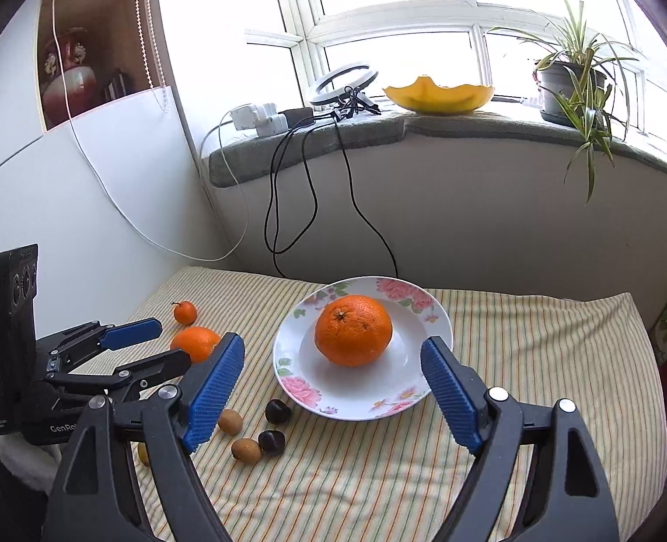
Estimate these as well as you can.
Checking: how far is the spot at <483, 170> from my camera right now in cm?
Roughly 33.8 centimetres.
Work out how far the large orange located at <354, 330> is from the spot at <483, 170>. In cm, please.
Roughly 30.9 centimetres.
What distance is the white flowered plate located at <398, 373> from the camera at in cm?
Roughly 24.0 centimetres.
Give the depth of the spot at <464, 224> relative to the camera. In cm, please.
Roughly 40.2 centimetres.
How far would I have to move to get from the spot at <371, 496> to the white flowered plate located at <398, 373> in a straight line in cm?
Roughly 12.1 centimetres.
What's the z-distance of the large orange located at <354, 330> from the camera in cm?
Roughly 23.1 centimetres.
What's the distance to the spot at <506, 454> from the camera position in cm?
Roughly 4.5 centimetres.
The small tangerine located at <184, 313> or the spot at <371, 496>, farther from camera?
The small tangerine located at <184, 313>.
